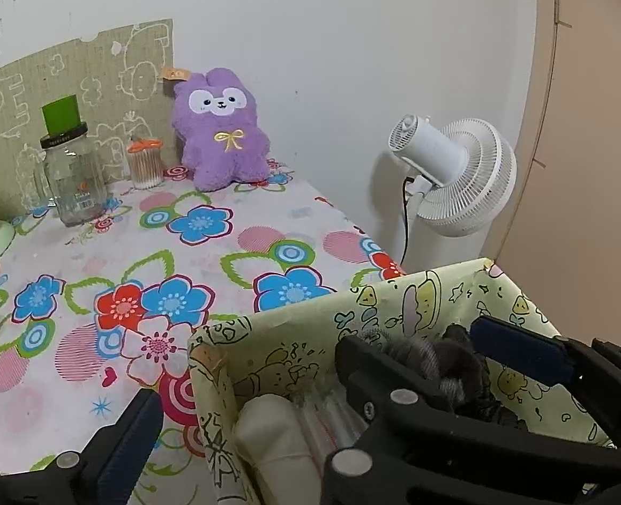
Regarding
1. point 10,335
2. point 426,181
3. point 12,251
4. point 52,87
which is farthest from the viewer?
point 426,181

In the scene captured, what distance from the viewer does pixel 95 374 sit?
209 millimetres

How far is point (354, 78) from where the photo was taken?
0.634 metres

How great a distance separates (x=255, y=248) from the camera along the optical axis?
35.6 cm

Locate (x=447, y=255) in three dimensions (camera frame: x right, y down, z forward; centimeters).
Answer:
(52.2, -0.3, 118.8)

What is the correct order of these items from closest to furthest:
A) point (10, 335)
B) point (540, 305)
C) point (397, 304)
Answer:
point (397, 304) → point (10, 335) → point (540, 305)

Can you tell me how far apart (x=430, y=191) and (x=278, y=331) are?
637 mm

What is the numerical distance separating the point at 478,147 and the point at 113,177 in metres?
0.715

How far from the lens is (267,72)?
0.552m

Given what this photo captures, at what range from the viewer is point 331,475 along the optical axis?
0.168ft

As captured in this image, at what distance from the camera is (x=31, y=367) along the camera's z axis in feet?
0.658

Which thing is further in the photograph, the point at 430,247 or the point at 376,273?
the point at 430,247

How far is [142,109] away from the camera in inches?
18.90

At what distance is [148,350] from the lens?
0.235 metres

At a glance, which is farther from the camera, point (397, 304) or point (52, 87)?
point (52, 87)

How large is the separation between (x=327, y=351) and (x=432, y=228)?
0.616m

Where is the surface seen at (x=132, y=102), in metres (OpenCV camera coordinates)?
(-0.289, -0.271, 0.464)

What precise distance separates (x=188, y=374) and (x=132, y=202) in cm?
32.7

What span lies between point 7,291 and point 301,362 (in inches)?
14.86

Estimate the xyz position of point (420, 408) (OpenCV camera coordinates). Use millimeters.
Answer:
(27, 36, 70)

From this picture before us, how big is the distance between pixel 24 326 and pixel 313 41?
65.2 centimetres

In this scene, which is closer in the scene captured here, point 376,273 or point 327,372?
point 327,372

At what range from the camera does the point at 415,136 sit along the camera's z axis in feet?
1.921
